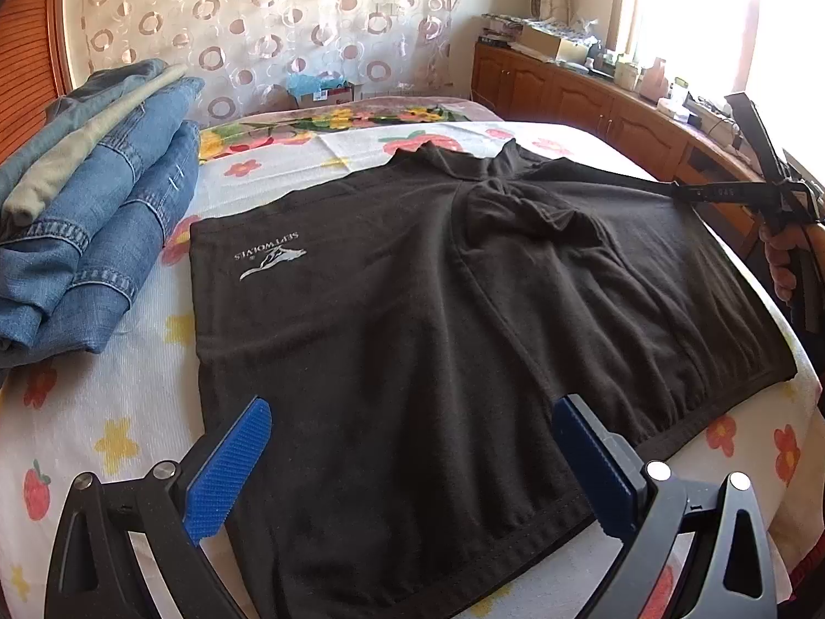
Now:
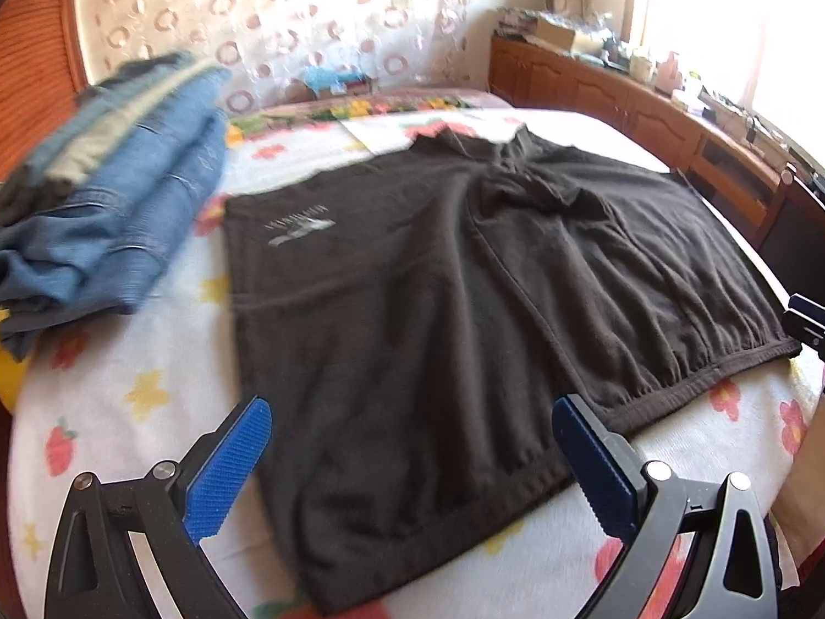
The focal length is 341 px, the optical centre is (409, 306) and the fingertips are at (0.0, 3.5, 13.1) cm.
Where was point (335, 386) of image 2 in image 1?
[308, 445]
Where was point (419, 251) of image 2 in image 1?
[399, 288]
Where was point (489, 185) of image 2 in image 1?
[476, 209]
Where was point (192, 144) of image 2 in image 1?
[158, 163]
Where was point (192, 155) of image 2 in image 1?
[160, 176]
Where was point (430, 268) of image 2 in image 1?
[411, 309]
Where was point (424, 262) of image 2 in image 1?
[404, 302]
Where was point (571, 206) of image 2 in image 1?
[563, 231]
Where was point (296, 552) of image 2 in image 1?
[276, 618]
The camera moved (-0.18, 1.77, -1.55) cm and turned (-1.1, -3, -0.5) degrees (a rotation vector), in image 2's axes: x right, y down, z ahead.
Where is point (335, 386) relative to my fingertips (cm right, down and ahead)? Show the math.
Match in image 1: (308, 445)
Lens distortion: too large to triangulate
Estimated depth ≈ 13.8 cm
Right of the camera = (x − centre x) × depth ÷ focal length = (335 − 409) × 13.8 ÷ 341 = -3.0 cm
Down from the camera = (y − centre y) × depth ÷ focal length = (386 − 306) × 13.8 ÷ 341 = 3.2 cm
From the fingertips = (right, down, depth) − fingertips = (-3.0, 3.2, 13.8) − (0.0, 3.5, 13.1) = (-3.0, -0.3, 0.7) cm
Would closing now pinch that exact spot? maybe
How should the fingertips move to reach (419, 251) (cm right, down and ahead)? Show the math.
Match in image 1: (399, 288)
Lens distortion: small
With the camera's turn undone = (399, 288) rotated by (1.1, 3, 0.5) degrees = (417, 281)
Parallax in y = 281 − 251 = 30 px
Pixels from centre = 281 − 306 = -25 px
Depth = (focal length × move down − pixels from centre × move ahead) ÷ parallax = (341 × 1.77 − (-25) × (-1.55)) ÷ 30 = (603.57 − 38.75) ÷ 30 = 564.82 ÷ 30 = 18.8 cm
Right of the camera = (x − centre x) × depth ÷ focal length = (419 − 409) × 18.8 ÷ 341 = 0.6 cm
Down from the camera = (y − centre y) × depth ÷ focal length = (251 − 306) × 18.8 ÷ 341 = -3.0 cm
From the fingertips = (right, down, depth) − fingertips = (0.6, -3.0, 18.8) − (0.0, 3.5, 13.1) = (0.6, -6.5, 5.7) cm
Would closing now pinch that exact spot? no
